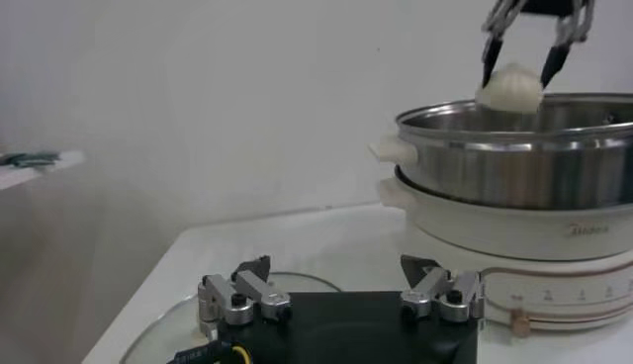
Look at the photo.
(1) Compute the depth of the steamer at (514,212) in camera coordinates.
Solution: 30.1 cm
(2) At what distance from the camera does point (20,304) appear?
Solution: 76.6 cm
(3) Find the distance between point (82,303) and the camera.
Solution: 77.9 cm
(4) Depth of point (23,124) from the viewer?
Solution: 64.1 cm
